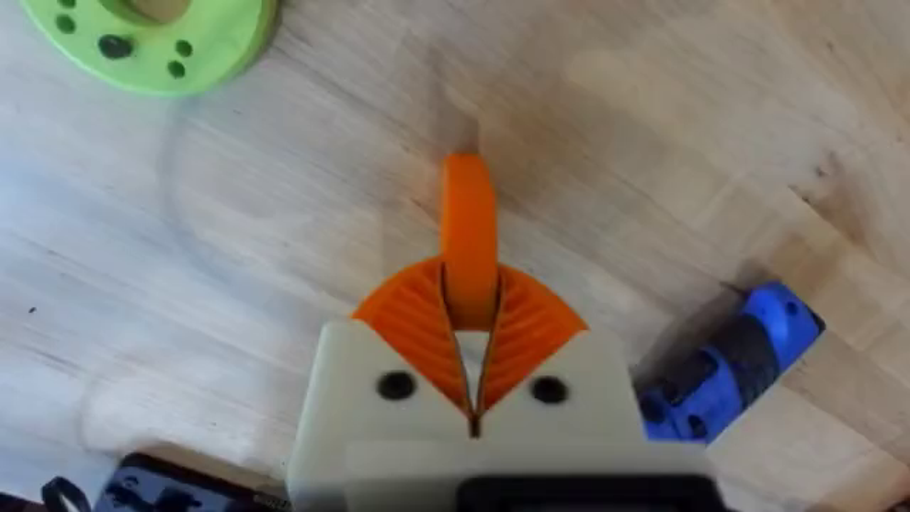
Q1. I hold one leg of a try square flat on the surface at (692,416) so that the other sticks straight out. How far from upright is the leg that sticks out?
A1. 22°

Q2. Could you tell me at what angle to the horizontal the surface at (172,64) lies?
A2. 3°

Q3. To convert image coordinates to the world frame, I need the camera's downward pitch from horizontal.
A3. 61°

